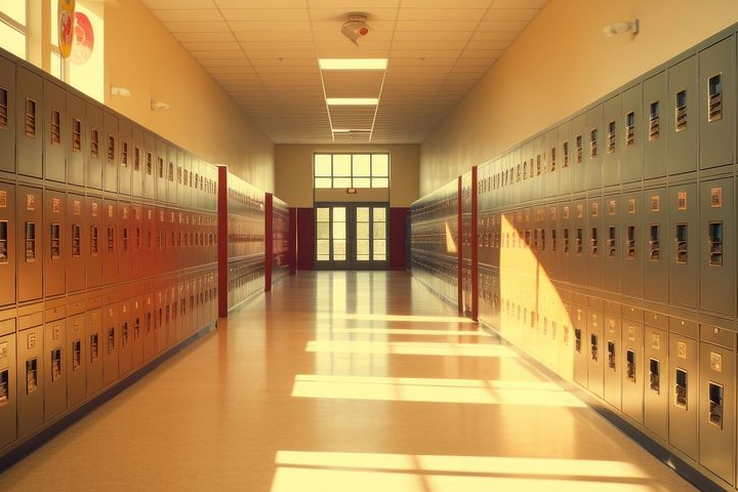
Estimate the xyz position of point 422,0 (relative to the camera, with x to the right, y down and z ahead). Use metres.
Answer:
(0.73, -3.33, 9.67)

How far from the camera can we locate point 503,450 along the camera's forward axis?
4643 mm

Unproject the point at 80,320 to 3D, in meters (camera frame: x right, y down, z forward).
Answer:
(-2.19, 0.56, 5.36)

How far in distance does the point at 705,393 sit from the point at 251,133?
17422mm

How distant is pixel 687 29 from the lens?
19.0ft

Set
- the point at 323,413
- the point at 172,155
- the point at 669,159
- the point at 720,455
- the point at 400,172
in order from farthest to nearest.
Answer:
the point at 400,172
the point at 172,155
the point at 323,413
the point at 669,159
the point at 720,455

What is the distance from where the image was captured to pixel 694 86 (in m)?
4.03

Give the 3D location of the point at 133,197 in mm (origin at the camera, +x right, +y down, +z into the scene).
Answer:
(-2270, -469, 6821)

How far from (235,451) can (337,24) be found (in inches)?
302

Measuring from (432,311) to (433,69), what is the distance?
4.65 metres

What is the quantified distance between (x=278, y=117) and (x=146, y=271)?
12.9 metres

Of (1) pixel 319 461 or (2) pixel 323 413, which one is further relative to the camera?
(2) pixel 323 413

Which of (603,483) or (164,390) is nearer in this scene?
(603,483)

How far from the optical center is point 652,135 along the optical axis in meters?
4.62

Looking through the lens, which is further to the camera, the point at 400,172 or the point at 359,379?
the point at 400,172

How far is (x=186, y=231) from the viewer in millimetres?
9187

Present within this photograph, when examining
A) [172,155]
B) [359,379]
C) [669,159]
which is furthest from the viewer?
[172,155]

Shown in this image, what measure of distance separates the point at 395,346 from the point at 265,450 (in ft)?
14.8

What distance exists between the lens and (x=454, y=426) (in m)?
5.21

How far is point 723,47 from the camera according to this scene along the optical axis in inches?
146

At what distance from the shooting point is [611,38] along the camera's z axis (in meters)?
7.35

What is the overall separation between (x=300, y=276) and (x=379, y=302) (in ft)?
32.1

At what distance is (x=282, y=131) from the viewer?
882 inches
